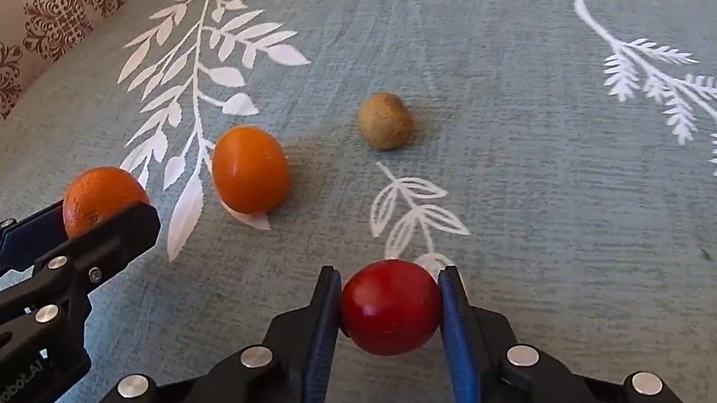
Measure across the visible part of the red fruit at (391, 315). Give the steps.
Physical size ≈ 2.7 cm
Edge pixels: (391, 259), (391, 355)
Apparent size = 355 - 259 = 96 px
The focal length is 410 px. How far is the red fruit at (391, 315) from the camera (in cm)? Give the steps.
Distance = focal length * physical size / apparent size = 410 * 2.7 / 96 = 11.5 cm
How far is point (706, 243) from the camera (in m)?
0.133
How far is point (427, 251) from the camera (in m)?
0.159
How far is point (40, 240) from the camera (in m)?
0.124
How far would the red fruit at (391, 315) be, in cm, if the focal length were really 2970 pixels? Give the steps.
Distance = focal length * physical size / apparent size = 2970 * 2.7 / 96 = 83.5 cm
